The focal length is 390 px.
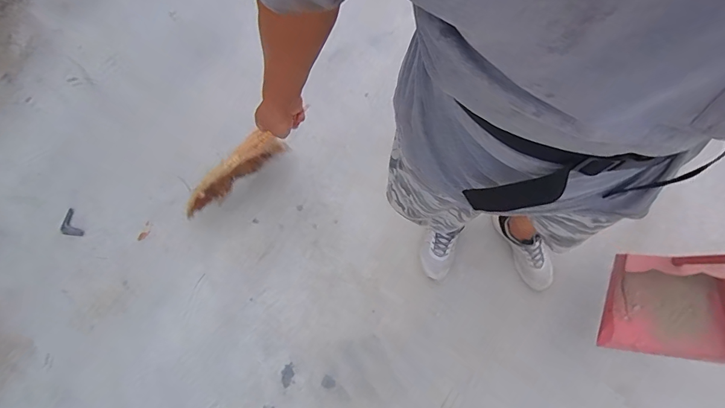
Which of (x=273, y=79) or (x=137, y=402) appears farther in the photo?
(x=137, y=402)

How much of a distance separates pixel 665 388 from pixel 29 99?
8.381ft

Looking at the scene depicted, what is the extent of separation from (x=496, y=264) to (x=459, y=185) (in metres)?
0.780

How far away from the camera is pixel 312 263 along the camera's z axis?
1.360 metres

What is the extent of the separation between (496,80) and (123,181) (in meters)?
1.627

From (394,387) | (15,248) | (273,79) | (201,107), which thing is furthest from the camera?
(201,107)

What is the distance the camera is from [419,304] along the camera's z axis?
128.9cm

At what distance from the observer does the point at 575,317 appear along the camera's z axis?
124.4 centimetres

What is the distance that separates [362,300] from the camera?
130.9 cm

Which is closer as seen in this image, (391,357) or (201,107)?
(391,357)

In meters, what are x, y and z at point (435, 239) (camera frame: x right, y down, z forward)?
(0.239, 0.117, 1.283)

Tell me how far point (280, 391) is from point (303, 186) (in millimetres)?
689

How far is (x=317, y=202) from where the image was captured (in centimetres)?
143.8

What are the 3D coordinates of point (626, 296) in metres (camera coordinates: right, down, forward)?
(0.681, 0.238, 1.012)

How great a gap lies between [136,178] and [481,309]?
4.563 ft

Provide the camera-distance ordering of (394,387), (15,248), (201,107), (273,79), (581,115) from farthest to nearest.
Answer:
(201,107), (15,248), (394,387), (273,79), (581,115)

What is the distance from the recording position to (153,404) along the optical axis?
1218 millimetres

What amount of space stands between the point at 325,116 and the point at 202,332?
885 mm

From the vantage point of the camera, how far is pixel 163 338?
50.08 inches

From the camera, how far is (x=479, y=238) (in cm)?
130.4

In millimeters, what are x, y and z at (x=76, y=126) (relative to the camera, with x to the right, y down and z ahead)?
(-1174, -318, 1612)

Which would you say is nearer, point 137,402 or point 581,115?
point 581,115

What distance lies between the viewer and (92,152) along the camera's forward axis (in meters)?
1.586
